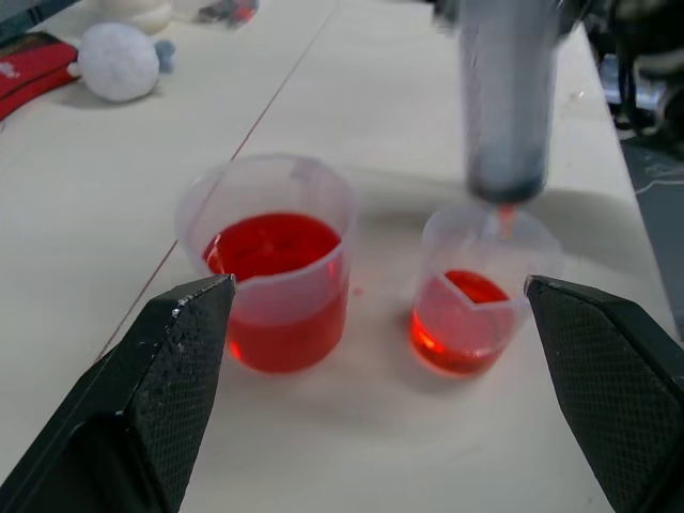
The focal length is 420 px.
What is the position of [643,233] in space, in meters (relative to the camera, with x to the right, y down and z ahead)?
(0.265, -0.021, 0.368)

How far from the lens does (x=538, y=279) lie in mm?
102

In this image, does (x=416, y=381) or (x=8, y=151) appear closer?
(x=416, y=381)

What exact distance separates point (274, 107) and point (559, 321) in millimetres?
455

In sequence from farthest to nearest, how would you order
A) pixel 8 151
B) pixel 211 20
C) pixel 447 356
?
pixel 211 20, pixel 8 151, pixel 447 356

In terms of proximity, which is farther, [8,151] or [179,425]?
[8,151]

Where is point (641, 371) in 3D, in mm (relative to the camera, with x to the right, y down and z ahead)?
(46, 17, 64)

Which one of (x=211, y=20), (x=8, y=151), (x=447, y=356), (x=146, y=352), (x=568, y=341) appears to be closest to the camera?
(x=146, y=352)

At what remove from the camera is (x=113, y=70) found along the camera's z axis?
1.421ft

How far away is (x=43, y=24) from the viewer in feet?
1.88

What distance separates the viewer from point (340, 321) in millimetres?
269

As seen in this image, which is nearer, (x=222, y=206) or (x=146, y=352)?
(x=146, y=352)

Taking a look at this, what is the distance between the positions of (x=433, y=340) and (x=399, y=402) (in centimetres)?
4.8

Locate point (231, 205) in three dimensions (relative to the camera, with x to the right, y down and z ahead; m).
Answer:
(-0.067, -0.031, 0.253)

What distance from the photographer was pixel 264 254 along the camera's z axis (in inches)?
10.40

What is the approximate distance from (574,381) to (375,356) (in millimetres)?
205

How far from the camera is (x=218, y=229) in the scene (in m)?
0.25

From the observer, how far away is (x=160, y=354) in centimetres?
6.4

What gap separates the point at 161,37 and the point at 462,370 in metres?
0.59

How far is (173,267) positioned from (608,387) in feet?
1.01

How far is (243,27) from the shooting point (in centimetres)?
62.1

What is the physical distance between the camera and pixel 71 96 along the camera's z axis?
473 millimetres
